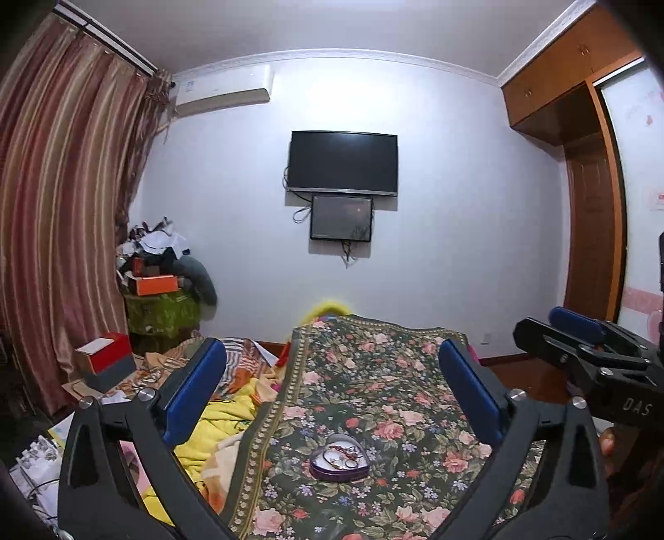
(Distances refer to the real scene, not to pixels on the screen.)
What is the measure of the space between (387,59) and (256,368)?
7.552 ft

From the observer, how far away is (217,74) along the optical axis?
1428 millimetres

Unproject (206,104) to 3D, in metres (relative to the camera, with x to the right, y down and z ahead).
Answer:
(-1.008, -1.291, 1.539)

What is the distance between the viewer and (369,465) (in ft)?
1.04

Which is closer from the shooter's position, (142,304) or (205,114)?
(142,304)

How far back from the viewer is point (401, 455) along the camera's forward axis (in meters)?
0.36

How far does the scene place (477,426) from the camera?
7.6 centimetres

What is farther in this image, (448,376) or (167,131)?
(167,131)

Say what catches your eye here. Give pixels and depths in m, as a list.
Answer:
- large TV [343, 162]: 1.549 m
- small monitor [341, 218]: 1.574 m

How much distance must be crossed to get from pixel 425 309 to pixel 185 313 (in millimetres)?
1654

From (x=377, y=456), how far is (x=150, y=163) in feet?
7.89

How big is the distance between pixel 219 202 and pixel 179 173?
0.48 m

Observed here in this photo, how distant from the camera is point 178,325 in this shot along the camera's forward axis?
138.5 centimetres

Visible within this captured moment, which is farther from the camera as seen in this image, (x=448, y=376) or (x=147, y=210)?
(x=147, y=210)

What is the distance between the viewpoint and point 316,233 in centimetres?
159.1

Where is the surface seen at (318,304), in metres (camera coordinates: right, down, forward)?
(-0.100, 0.249, 1.719)

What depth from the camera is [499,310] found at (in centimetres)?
168.2

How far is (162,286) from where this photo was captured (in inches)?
50.27
